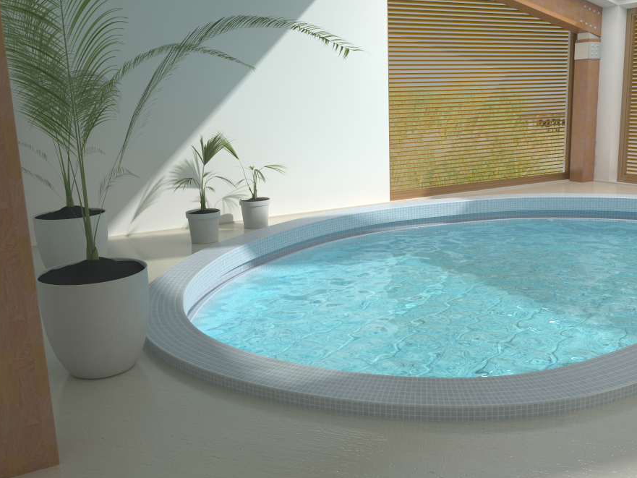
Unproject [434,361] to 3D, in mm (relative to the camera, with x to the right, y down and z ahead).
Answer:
(854, 901, 4690)

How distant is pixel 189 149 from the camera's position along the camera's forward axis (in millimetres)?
8479

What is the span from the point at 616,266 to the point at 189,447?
5.51 metres

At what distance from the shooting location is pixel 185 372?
404 centimetres

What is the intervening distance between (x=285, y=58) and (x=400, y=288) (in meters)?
4.03

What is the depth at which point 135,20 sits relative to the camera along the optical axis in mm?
7895

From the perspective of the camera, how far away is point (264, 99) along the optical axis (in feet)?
29.0

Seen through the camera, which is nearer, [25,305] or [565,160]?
[25,305]

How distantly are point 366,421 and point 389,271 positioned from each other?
152 inches

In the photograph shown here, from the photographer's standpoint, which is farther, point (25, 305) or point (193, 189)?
point (193, 189)

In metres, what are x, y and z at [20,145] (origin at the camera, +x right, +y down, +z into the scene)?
(-3.47, -1.09, 7.56)

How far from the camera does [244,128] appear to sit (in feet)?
28.8

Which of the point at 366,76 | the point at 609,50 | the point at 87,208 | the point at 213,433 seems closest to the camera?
the point at 213,433

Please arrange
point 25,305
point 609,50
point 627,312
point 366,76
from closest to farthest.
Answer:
point 25,305, point 627,312, point 366,76, point 609,50

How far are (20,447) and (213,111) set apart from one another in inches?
242

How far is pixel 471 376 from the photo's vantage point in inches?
174

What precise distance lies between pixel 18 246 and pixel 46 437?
915 mm

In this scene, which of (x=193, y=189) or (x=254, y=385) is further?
(x=193, y=189)

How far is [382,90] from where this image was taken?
9.68m

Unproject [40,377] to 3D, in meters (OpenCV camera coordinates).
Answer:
(-1.27, 0.63, 2.98)

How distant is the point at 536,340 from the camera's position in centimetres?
501

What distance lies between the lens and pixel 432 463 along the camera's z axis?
9.69 feet

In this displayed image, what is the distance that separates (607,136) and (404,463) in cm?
1005
